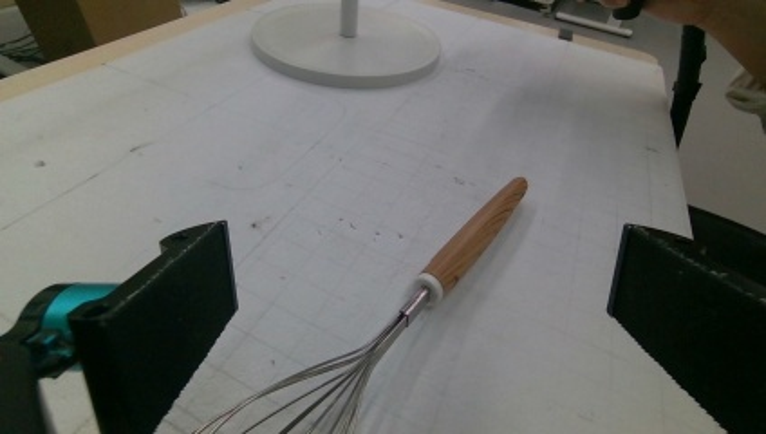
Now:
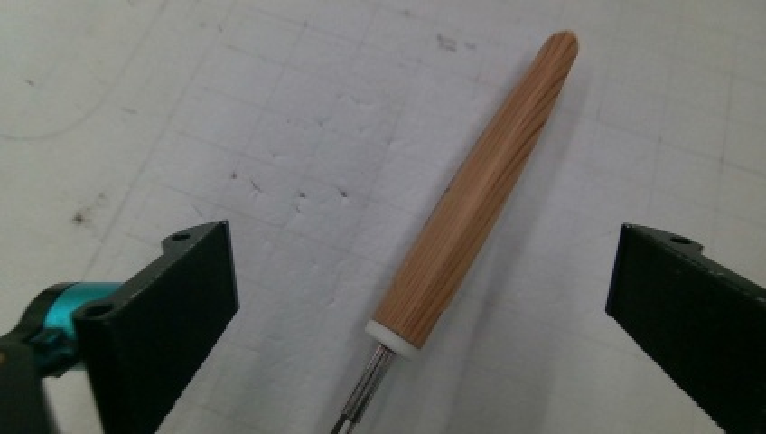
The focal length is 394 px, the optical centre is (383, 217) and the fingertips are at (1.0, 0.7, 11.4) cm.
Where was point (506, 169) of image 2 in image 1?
[492, 219]
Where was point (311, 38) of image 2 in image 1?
[388, 170]
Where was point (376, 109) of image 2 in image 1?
[420, 203]
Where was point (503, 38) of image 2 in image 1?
[490, 183]
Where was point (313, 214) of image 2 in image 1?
[383, 242]
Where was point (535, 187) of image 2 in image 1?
[508, 247]
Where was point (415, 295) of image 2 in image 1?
[443, 264]
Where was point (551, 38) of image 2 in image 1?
[513, 179]
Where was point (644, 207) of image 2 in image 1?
[571, 266]
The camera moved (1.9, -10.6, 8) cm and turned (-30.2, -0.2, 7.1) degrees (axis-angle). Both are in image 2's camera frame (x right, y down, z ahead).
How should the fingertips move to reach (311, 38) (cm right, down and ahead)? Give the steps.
In image 1: (388, 170)
Lens distortion: small
Without the rotation = (388, 170) rotated by (30.2, 0.2, -7.1) degrees = (368, -80)
Shift in y = -80 − 38 = -118 px
Pixels from centre = -80 − 217 = -297 px
Depth = (focal length × move down − pixels from centre × move ahead) / shift = (394 × (-10.6) − (-297) × 8) / (-118) = (-4176.4 − (-2376)) / (-118) = -1800.4 / (-118) = 15.3 cm
Right of the camera = (x − centre x) × depth / focal length = (311 − 383) × 15.3 / 394 = -2.8 cm
Down from the camera = (y − centre y) × depth / focal length = (38 − 217) × 15.3 / 394 = -7.0 cm
From the fingertips = (right, down, depth) − fingertips = (-2.8, -7.0, 15.3) − (1.0, 0.7, 11.4) = (-3.8, -7.7, 3.9) cm
Between the fingers? no
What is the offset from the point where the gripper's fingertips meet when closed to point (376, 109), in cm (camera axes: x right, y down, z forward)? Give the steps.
In image 1: (420, 203)
Lens distortion: small
Without the rotation = (420, 203) rotated by (30.2, 0.2, -7.1) degrees = (411, -37)
Shift in y = -37 − 109 = -146 px
Pixels from centre = -37 − 217 = -254 px
Depth = (focal length × move down − pixels from centre × move ahead) / shift = (394 × (-10.6) − (-254) × 8) / (-146) = (-4176.4 − (-2032)) / (-146) = -2144.4 / (-146) = 14.7 cm
Right of the camera = (x − centre x) × depth / focal length = (376 − 383) × 14.7 / 394 = -0.3 cm
Down from the camera = (y − centre y) × depth / focal length = (109 − 217) × 14.7 / 394 = -4.0 cm
From the fingertips = (right, down, depth) − fingertips = (-0.3, -4.0, 14.7) − (1.0, 0.7, 11.4) = (-1.3, -4.7, 3.3) cm
Between the fingers? no
